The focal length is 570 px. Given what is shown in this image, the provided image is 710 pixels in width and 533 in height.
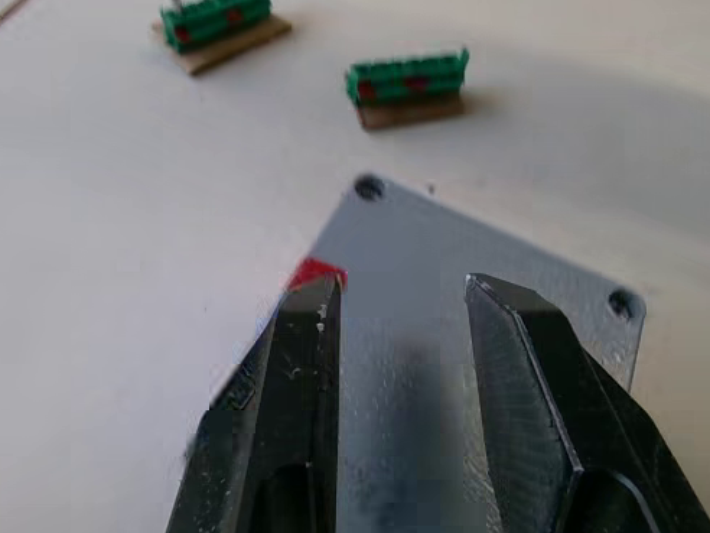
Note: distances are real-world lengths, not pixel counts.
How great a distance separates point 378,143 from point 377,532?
0.154 meters

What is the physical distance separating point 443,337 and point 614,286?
4.1 centimetres

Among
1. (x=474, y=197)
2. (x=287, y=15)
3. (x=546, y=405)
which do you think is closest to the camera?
(x=546, y=405)

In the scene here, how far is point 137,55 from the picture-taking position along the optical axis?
224 millimetres

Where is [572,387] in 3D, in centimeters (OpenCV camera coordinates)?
(2.5, 1.4, 6.7)

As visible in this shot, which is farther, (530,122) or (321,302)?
(530,122)

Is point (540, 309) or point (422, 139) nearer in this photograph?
point (540, 309)

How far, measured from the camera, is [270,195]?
198mm

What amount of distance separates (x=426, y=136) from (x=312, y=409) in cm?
17.5

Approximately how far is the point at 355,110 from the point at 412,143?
0.026 metres

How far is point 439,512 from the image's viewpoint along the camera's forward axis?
0.094m

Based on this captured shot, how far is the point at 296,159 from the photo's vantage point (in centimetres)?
20.8

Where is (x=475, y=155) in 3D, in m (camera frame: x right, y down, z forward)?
(0.047, -0.043, 0.220)

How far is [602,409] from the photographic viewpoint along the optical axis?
0.065m

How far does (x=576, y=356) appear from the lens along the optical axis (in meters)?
0.071

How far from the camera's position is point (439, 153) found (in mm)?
218

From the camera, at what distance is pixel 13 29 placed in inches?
8.77

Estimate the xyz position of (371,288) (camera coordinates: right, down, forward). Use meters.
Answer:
(0.003, 0.004, 0.115)

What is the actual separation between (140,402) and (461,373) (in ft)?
0.310

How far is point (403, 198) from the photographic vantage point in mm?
127

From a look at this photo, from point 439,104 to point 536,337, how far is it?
0.559 ft

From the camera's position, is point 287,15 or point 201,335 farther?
point 287,15

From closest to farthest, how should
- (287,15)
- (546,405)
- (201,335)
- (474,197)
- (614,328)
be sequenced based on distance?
(546,405) < (614,328) < (201,335) < (474,197) < (287,15)
